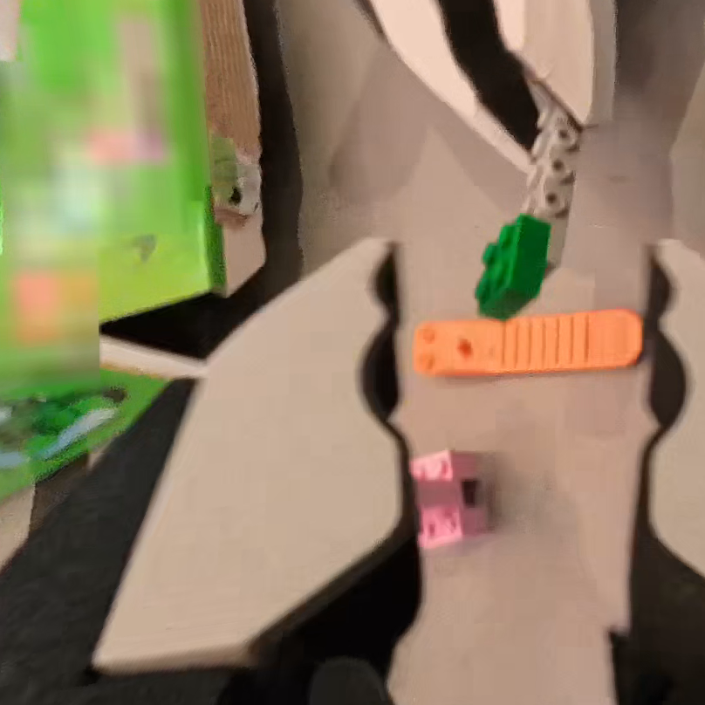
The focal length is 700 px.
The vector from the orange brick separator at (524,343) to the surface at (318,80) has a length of 16.3 cm.
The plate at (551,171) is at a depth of 12.9 cm.
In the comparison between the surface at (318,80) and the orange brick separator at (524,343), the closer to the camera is the orange brick separator at (524,343).
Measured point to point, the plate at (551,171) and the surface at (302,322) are 5.8 cm apart.
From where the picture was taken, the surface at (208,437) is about 9.1 cm away.
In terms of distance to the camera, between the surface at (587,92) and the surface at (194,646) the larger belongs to the surface at (587,92).
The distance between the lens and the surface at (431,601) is 21.2 cm.
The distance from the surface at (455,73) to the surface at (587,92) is 3.6 cm.
